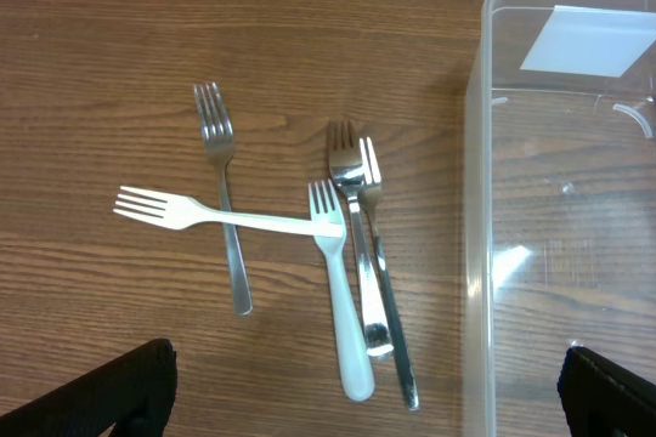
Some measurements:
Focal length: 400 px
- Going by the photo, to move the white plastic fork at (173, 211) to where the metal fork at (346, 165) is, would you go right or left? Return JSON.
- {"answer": "right"}
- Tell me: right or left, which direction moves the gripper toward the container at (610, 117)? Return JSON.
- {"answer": "right"}
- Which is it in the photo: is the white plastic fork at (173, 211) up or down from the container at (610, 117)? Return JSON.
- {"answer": "down"}
